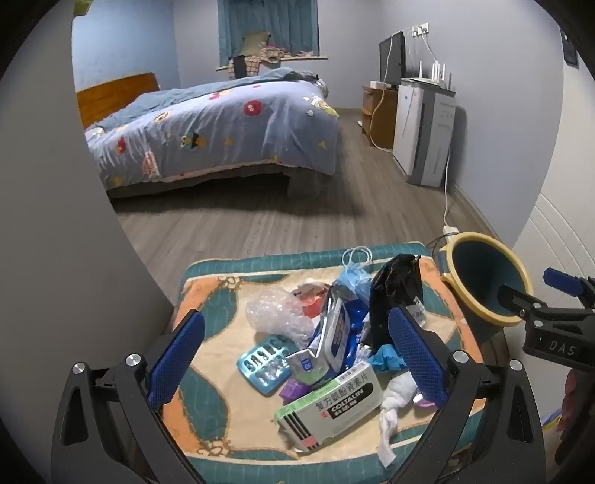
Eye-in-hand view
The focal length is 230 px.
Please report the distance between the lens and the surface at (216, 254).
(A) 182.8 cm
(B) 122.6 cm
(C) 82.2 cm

(C) 82.2 cm

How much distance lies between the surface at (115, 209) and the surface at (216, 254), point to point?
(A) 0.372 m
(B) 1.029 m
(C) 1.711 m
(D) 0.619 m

(B) 1.029 m

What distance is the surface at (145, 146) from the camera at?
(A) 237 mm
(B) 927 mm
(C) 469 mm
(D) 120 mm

(B) 927 mm

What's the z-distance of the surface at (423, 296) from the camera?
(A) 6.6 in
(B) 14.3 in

(B) 14.3 in

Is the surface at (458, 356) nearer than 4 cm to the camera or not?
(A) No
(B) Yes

(A) No

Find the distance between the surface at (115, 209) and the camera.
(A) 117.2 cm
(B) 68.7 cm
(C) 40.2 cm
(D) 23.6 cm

(A) 117.2 cm

